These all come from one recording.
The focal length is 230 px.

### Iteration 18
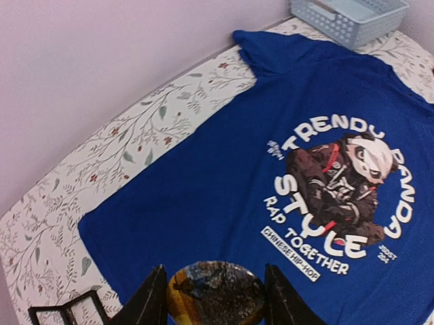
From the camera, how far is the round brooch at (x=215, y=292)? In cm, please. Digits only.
8.2
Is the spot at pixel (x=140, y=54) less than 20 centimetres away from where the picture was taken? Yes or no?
no
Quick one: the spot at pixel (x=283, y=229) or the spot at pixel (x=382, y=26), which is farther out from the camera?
spot at pixel (x=382, y=26)
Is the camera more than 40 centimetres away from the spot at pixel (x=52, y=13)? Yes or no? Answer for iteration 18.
no

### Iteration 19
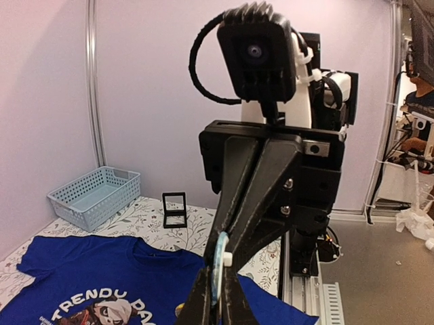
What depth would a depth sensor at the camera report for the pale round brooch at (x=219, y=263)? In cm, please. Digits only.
8.7
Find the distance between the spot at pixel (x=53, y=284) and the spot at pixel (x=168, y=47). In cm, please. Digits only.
74.4
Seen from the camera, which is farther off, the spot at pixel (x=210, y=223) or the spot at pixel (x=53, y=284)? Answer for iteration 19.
spot at pixel (x=210, y=223)
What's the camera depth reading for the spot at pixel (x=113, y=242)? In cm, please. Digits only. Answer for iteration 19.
56.3

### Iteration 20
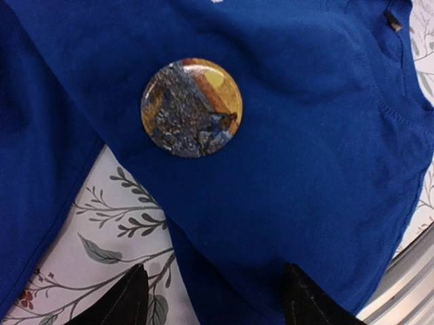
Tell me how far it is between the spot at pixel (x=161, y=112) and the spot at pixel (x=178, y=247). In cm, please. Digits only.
6.6
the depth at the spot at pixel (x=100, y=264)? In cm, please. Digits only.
10.9
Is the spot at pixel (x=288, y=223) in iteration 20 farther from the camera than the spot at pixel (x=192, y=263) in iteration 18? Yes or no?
no
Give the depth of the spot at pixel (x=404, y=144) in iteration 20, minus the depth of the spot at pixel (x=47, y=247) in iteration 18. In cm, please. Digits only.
-18.1
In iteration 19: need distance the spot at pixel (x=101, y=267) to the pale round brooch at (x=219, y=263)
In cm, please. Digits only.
52.1
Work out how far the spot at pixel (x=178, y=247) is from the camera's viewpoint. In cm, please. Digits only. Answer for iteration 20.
10.8
